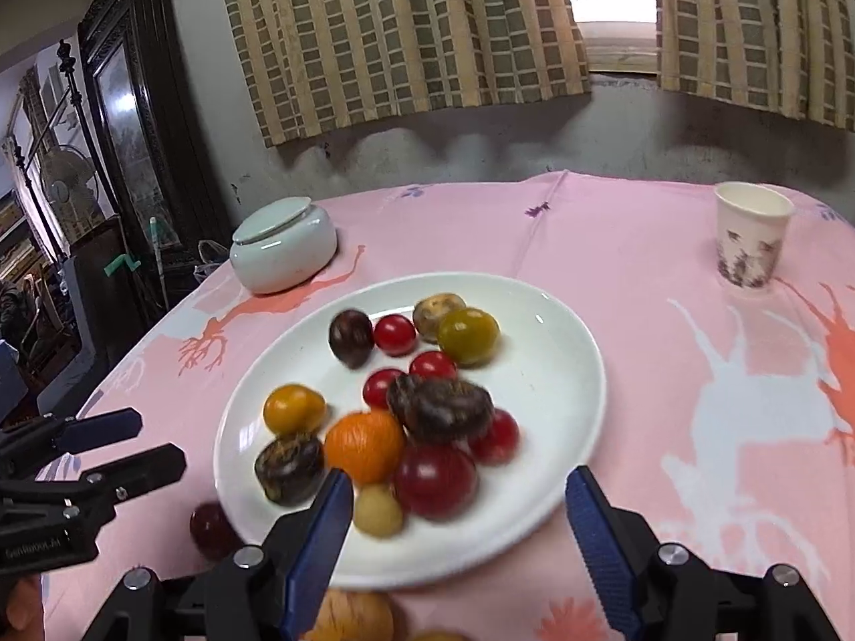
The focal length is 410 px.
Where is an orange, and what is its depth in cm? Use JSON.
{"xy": [365, 442], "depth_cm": 20.3}
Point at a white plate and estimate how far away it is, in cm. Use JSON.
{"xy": [547, 372], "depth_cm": 26.4}
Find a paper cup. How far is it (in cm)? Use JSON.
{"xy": [751, 212], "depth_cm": 23.2}
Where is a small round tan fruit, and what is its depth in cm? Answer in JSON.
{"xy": [353, 625], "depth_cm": 14.7}
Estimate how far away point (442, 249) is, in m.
0.422
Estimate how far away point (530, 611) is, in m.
0.168
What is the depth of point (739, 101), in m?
0.518
